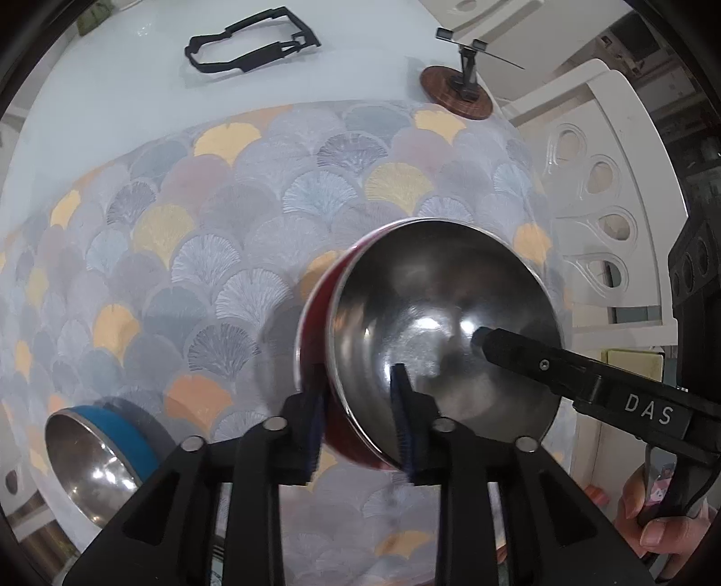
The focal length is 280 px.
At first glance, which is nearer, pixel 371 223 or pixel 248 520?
pixel 248 520

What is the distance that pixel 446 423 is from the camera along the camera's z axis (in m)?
0.08

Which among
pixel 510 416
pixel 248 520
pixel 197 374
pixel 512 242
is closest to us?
pixel 248 520

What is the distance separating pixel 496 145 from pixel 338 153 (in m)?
0.17

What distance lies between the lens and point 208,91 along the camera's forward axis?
18.2cm

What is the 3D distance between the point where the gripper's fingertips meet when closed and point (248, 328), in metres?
0.09

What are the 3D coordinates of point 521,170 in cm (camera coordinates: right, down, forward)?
(17.2, -13.7, 22.9)

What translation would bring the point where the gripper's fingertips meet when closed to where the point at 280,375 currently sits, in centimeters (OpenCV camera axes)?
(-5.4, 1.8, 5.3)

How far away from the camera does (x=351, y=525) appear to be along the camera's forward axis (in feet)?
0.61

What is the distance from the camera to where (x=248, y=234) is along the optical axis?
0.18 metres

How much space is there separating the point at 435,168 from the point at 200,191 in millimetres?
191

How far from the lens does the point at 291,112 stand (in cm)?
18.7

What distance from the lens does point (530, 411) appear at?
127mm

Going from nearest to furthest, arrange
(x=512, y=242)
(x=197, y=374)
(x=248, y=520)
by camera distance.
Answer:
(x=248, y=520)
(x=197, y=374)
(x=512, y=242)

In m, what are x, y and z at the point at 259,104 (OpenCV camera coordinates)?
(-0.089, -0.177, 0.192)

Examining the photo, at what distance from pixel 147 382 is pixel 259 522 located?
186mm

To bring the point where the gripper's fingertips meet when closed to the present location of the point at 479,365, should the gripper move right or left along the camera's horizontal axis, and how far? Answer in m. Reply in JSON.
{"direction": "right", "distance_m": 0.074}

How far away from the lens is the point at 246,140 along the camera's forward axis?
18.0 centimetres

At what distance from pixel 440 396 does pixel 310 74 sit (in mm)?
302

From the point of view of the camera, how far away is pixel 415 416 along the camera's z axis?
0.08 metres

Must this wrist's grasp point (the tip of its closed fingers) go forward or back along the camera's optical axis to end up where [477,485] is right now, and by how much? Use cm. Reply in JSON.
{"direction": "back", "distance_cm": 8.0}

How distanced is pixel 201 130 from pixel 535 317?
287mm

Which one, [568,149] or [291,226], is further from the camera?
[568,149]

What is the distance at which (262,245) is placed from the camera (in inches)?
7.21

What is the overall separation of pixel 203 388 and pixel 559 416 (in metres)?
0.36

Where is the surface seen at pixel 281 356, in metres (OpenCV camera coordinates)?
(-0.052, 0.038, 0.184)

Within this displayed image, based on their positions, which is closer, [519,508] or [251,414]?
[519,508]
